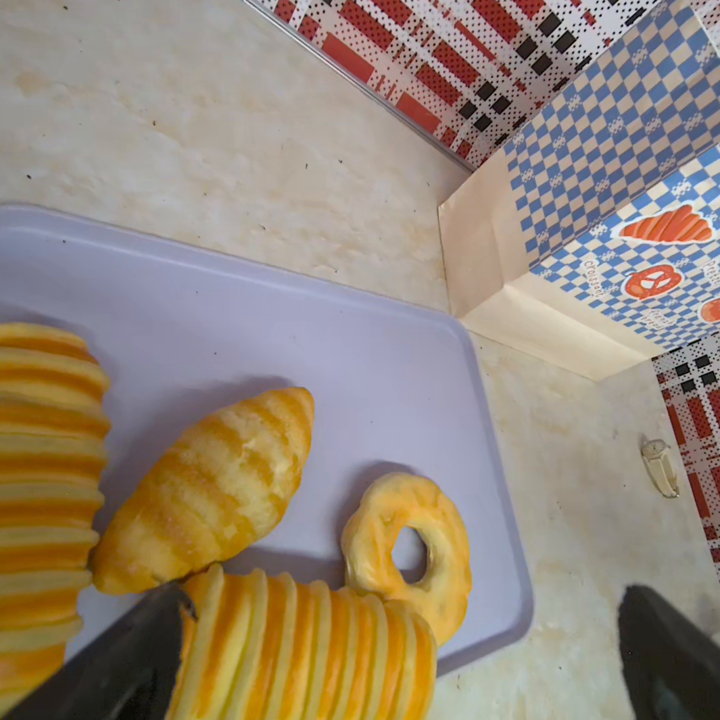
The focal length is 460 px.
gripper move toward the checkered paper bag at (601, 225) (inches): right by 6.4, up by 0.4 and forward by 11.8
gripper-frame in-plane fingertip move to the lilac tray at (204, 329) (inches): left by 4.9 and down by 1.2
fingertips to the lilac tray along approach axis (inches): 8.3
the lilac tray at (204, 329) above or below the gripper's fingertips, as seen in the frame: above
